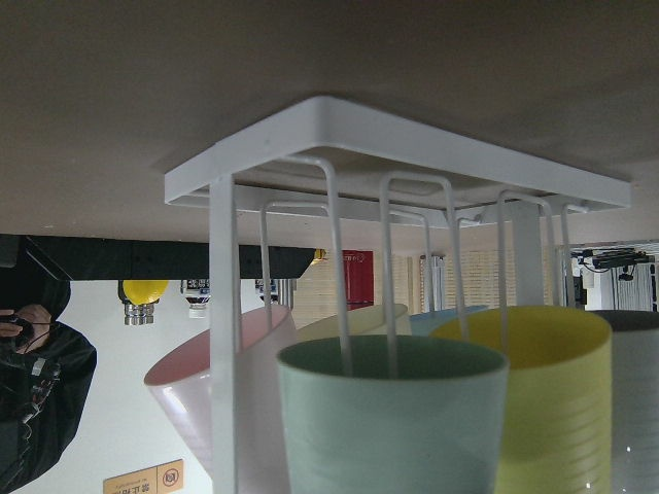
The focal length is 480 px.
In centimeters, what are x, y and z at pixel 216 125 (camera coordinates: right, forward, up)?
(-3.8, 16.3, 4.2)

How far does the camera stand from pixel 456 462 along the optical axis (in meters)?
0.13

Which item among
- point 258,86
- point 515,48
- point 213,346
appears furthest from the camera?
point 213,346

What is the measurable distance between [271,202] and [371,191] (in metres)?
0.07

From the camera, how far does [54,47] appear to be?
0.356 ft

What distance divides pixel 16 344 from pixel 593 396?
1.46 metres

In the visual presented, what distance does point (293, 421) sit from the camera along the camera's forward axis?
0.14m

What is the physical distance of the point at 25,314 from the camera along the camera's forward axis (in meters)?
1.39

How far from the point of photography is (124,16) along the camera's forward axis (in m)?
0.10

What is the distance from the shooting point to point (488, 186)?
282 mm

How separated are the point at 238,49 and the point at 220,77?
16mm

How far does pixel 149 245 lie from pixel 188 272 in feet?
0.20

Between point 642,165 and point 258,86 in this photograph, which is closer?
point 258,86

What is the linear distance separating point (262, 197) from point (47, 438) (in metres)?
1.56

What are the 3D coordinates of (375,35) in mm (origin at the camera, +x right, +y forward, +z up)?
(10, 105, 47)

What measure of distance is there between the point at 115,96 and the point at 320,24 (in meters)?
0.07

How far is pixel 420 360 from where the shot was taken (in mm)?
184

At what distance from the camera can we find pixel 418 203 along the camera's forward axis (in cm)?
33.9

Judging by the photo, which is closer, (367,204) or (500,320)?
(500,320)

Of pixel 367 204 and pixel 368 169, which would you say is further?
pixel 367 204

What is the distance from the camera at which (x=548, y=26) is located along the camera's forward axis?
102 millimetres

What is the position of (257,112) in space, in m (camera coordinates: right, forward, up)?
(-0.023, 0.152, 0.043)

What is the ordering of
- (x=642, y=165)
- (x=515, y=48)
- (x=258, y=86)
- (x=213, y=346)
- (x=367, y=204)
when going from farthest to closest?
(x=367, y=204), (x=642, y=165), (x=213, y=346), (x=258, y=86), (x=515, y=48)
